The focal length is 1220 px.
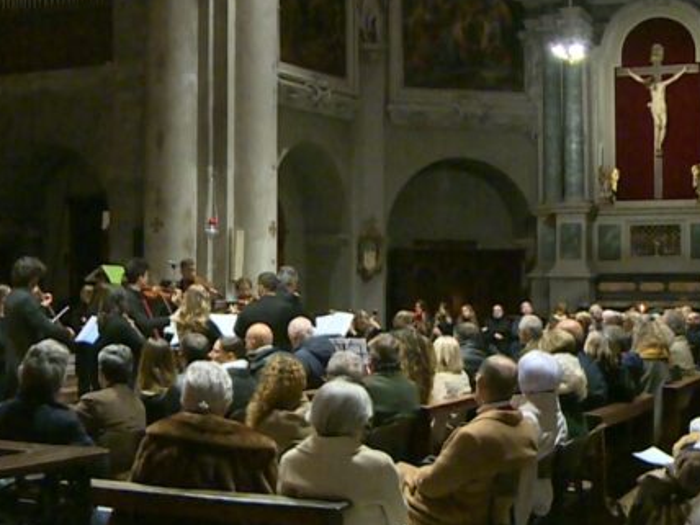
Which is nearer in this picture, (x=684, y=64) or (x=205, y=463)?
(x=205, y=463)

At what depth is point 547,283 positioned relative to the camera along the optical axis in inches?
912

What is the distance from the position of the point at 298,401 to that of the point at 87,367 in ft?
14.2

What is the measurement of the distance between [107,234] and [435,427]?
1318cm

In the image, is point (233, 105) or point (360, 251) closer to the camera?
point (233, 105)

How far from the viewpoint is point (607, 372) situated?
27.7 ft

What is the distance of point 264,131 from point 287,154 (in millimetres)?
5496

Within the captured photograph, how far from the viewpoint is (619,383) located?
847 cm

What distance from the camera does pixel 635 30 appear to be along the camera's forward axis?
23.2m

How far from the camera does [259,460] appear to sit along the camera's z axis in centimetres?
457

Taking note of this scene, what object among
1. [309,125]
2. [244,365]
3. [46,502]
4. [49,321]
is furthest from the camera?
[309,125]

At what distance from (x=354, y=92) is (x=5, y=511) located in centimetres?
1887

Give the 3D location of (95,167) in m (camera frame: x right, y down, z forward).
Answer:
(-3.69, -1.38, 17.75)

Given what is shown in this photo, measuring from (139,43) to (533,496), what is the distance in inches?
505

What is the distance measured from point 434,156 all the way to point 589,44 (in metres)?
3.61

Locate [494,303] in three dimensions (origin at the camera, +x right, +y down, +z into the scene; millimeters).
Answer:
(2871, 811, 24167)

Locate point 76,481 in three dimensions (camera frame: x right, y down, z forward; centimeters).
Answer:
(-88, 71, 395)

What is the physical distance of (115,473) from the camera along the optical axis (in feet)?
18.6

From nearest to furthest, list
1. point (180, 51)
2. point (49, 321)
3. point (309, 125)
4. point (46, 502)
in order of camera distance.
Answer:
point (46, 502) → point (49, 321) → point (180, 51) → point (309, 125)

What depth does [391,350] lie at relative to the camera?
6.68m

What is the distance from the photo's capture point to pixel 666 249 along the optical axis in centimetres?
2252

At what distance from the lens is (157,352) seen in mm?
6366
